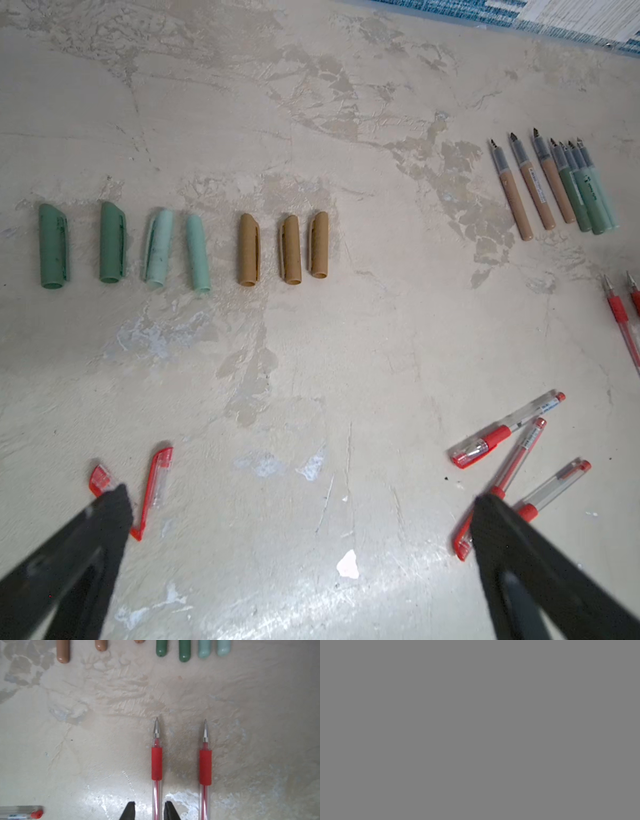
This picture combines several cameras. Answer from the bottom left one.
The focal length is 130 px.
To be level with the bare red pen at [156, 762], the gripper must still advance 4.0cm.
